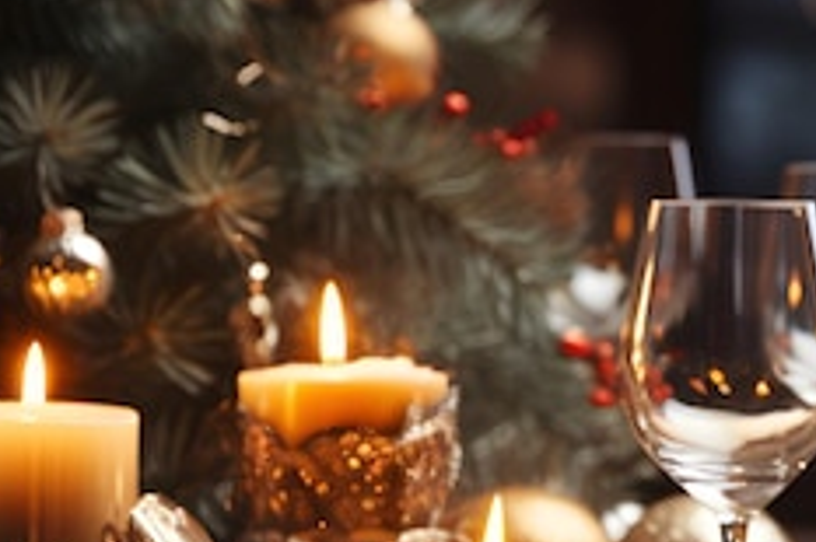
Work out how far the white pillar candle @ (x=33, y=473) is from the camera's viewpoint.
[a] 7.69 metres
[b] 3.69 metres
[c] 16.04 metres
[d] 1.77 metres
[d] 1.77 metres
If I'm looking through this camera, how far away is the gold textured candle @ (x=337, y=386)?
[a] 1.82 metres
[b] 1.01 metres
[a] 1.82 metres
